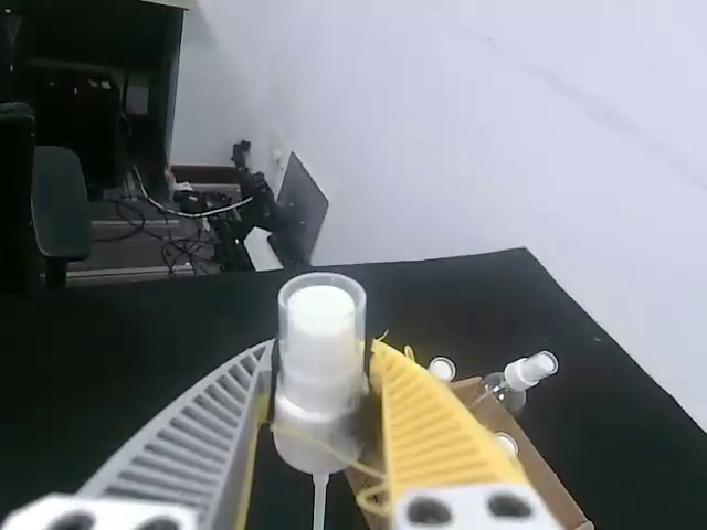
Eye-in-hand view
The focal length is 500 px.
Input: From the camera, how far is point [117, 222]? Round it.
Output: Roughly 163 cm.
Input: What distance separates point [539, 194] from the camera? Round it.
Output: Roughly 77 cm.
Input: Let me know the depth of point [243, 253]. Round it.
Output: Roughly 158 cm.
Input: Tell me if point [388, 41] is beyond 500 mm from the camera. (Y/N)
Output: Y.
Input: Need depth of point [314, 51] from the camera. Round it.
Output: Roughly 131 cm.
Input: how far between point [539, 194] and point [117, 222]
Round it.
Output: Roughly 134 cm.
